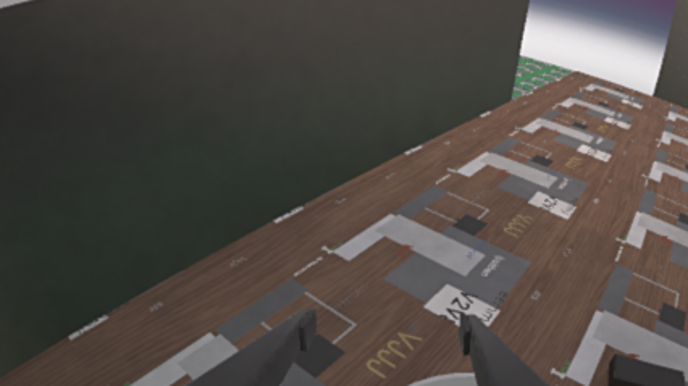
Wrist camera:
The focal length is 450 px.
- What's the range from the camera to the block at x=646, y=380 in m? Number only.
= 0.299
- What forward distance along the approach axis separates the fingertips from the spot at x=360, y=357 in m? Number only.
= 0.148
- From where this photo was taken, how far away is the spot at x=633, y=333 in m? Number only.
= 0.364
